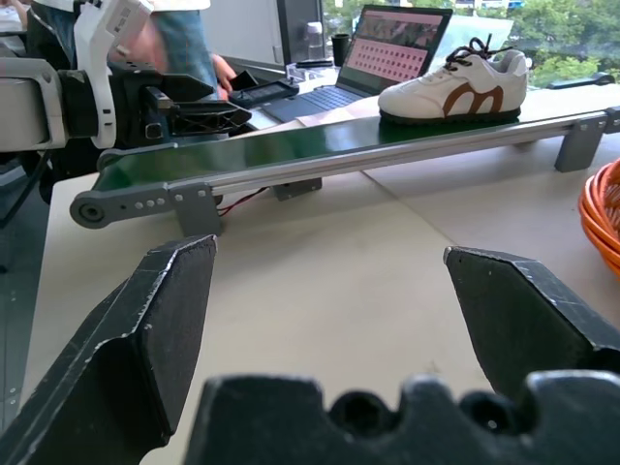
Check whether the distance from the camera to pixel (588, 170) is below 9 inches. Nope.
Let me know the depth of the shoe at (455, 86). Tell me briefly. Maybe 16.5 inches.
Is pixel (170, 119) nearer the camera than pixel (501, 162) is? Yep.
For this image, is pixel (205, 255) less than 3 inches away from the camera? Nope.
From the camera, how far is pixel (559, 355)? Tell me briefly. About 2.5 inches.
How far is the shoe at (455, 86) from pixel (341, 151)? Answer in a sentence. That's roughly 5.9 inches.
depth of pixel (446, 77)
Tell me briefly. Somewhere near 16.4 inches.
